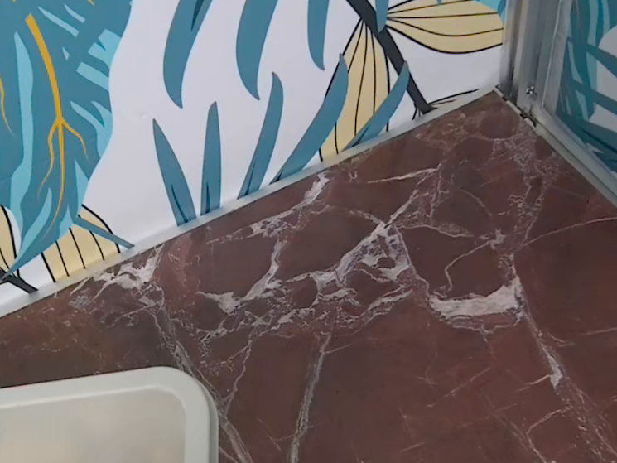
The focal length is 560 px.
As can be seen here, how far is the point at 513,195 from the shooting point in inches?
19.54

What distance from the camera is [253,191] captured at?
585 millimetres

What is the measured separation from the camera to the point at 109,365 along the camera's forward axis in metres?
0.454

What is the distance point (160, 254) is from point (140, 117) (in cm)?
11.8

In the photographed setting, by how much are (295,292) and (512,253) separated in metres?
0.171

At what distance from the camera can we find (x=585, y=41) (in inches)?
21.55

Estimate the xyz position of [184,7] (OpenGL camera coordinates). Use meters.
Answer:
(-0.101, 0.161, -0.458)

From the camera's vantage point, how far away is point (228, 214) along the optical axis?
54.3cm

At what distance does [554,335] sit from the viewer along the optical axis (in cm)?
40.9

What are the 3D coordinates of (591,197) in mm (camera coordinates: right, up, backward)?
(219, 20, -481)

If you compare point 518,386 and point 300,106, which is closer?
point 518,386

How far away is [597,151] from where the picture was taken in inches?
22.75

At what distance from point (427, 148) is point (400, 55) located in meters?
0.085

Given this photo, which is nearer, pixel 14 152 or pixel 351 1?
pixel 14 152

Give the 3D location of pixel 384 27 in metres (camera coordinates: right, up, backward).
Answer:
(0.062, 0.162, -0.536)

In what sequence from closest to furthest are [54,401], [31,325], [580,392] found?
[54,401] → [580,392] → [31,325]

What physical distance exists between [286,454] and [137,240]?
282 mm

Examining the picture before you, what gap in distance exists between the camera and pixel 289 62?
520mm

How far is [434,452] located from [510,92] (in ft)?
1.219

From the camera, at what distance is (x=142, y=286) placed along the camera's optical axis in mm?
505

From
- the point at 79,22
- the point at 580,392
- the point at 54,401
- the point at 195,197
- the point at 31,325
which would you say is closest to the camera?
the point at 54,401

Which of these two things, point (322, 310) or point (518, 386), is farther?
point (322, 310)

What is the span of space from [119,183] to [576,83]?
1.424 ft
